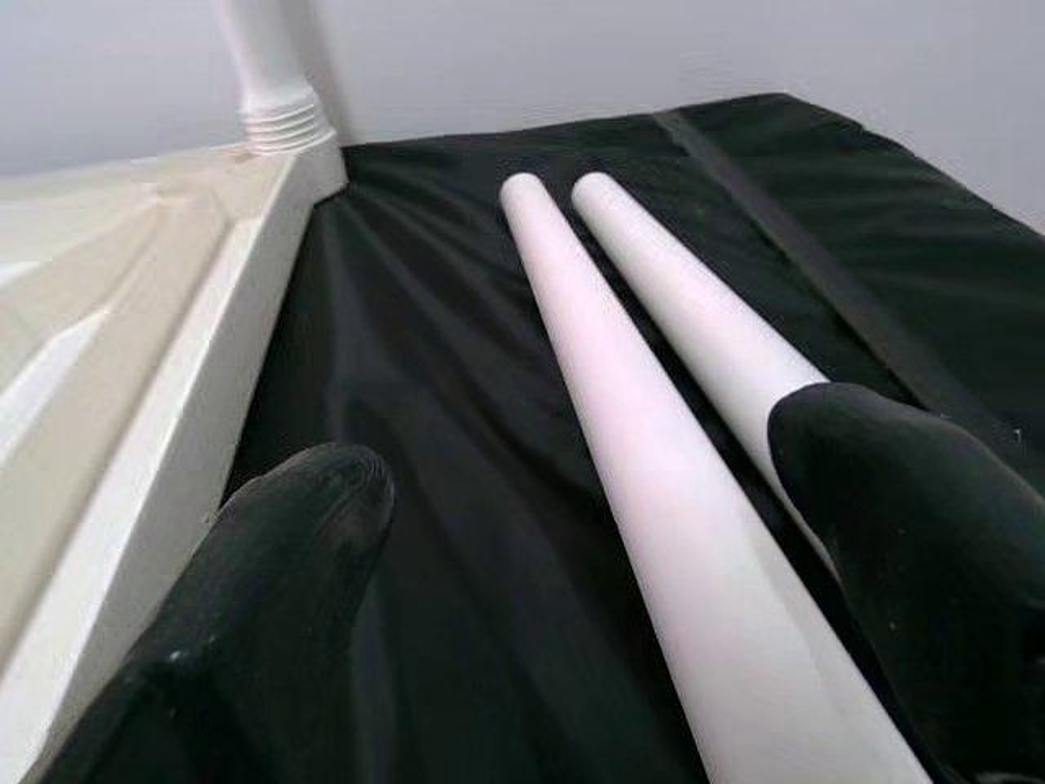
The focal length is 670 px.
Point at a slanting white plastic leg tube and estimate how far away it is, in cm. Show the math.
Location: (738, 358)
Opposite edges: (694, 378), (769, 325)
Apparent size = √((769 - 694)² + (378 - 325)²) = 92 px
Actual size ≈ 3.2 cm
Depth = focal length × actual size / apparent size = 670 × 3.2 / 92 = 23.3 cm
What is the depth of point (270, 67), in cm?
40.3
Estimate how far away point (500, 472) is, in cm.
22.6
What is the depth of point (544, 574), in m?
0.189
